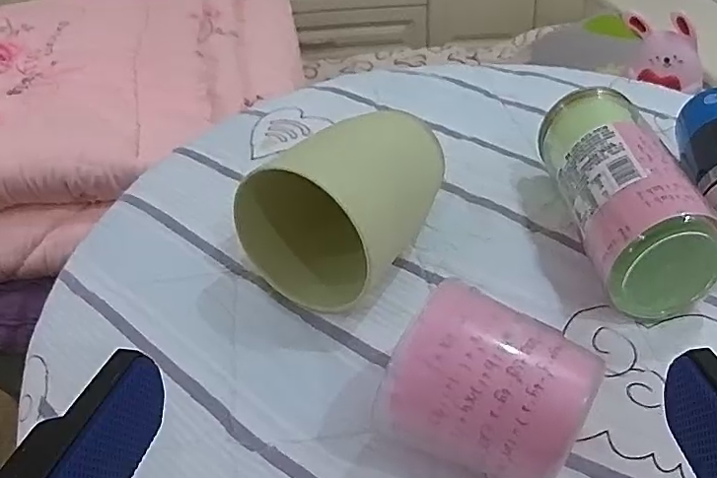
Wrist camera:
(1) If a portrait-mode effect kept the foreground crisp and blurred the background, which of the pink cup near (485, 386) or the green cup near (326, 253) would end up blurrier?
Solution: the green cup
(2) If y grows downward from the top of the photo, does the pink cup near (485, 386) have a bigger y than the green cup near (326, 253)?
Solution: yes
(3) If I drag the green cup near (326, 253) straight toward the pink cup near (485, 386), which way does it move in the image, right or left?
Solution: right
(4) If you crop this photo from the top edge downward, is the pink cup near (485, 386) the last of the two to be cut away, compared with the green cup near (326, 253)?
Solution: yes
(5) Starting above the pink cup near (485, 386), does the gripper need to move left in the image to reach the green cup near (326, 253)?
Solution: yes
(6) If the camera's view of one object were obstructed by the other after lining them up, which would be doing the obstructing, the pink cup near (485, 386) or the green cup near (326, 253)?
Solution: the pink cup
